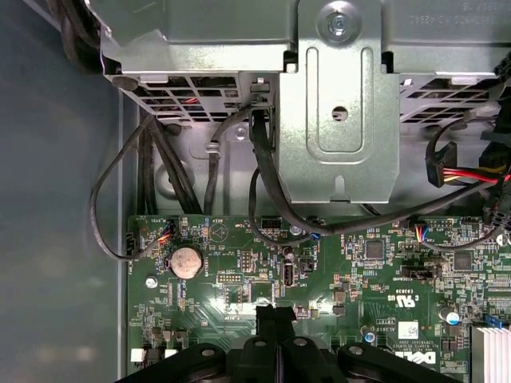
can see the grey metal drive cage ... Yes
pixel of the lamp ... Not visible
the coin battery at (187, 261) width across ... 2 centimetres
